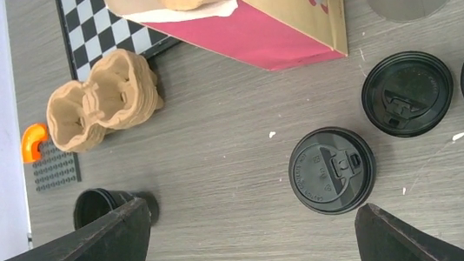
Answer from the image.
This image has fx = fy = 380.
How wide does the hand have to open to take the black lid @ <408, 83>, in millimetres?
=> 91 millimetres
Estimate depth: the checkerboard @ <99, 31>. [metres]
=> 0.639 metres
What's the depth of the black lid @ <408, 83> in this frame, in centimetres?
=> 41.0 centimetres
